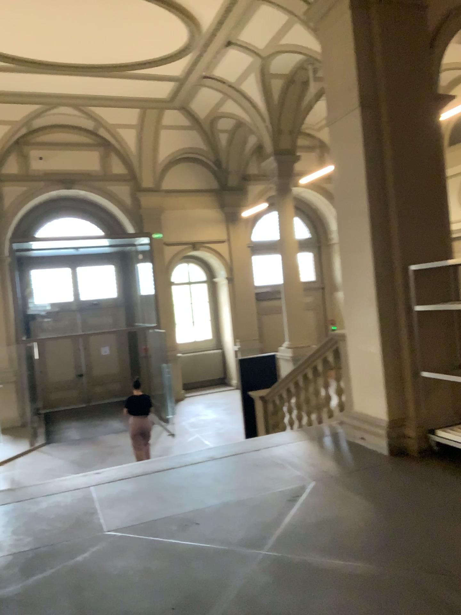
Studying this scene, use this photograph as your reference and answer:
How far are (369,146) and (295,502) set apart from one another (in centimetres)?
311

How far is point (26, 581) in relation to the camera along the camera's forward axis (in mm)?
2953

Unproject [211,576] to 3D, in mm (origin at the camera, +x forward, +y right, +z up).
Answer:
(2820, -109, -1471)

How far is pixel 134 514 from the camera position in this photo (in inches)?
147

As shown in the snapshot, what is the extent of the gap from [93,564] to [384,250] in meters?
3.37

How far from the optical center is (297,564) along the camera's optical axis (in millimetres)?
2871

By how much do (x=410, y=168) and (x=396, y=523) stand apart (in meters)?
2.96

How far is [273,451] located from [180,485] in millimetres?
1070

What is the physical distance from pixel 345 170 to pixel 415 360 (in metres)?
1.85

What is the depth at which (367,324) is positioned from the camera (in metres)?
5.00

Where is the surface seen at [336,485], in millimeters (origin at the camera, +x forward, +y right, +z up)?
(3963, 799, -1370)

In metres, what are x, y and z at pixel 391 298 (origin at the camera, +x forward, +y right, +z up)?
(4.66, 1.43, 0.07)

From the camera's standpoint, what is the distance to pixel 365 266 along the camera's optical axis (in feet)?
16.0

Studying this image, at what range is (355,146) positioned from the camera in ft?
15.5

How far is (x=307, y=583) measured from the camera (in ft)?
8.79

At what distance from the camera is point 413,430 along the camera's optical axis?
4.66 m

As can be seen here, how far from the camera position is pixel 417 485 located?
12.6 ft
